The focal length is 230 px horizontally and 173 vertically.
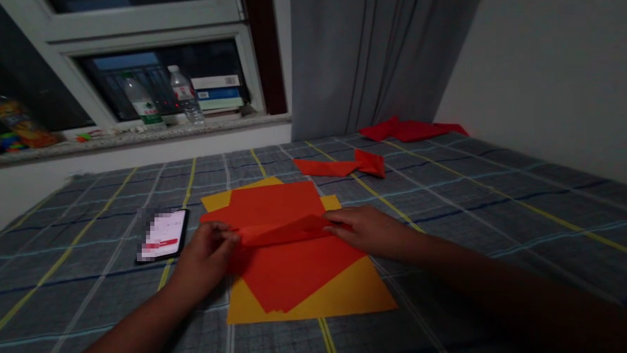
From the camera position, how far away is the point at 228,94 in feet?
2.562

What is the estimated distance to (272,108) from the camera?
0.809 m

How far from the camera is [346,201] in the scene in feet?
1.626

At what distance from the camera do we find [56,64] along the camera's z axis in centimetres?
60.3

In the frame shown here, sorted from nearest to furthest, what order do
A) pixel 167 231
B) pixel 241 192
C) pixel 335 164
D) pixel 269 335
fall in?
pixel 269 335 → pixel 167 231 → pixel 241 192 → pixel 335 164

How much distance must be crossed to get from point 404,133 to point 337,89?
0.974ft

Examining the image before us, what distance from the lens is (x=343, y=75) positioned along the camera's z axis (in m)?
0.771

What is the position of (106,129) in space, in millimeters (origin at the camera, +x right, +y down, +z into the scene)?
(-758, -235, 743)

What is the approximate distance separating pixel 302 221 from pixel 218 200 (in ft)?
0.910

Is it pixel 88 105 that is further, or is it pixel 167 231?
pixel 88 105

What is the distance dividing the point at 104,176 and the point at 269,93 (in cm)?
69.3

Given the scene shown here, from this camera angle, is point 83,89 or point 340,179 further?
point 83,89

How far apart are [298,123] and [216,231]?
0.662 m

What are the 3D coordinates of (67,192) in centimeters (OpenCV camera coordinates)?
(-77.0, 6.2, 59.4)

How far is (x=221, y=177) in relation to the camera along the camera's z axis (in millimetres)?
635

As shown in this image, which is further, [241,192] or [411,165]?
[411,165]

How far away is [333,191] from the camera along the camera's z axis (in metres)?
0.540

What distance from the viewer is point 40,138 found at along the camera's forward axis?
0.625 meters

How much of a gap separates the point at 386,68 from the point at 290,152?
18.29 inches

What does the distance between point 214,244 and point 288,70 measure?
0.728m

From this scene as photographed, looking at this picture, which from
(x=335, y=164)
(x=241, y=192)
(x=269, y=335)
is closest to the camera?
(x=269, y=335)

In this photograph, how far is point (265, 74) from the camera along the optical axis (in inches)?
29.40

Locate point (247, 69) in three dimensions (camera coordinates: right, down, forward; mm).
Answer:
(-241, -509, 826)
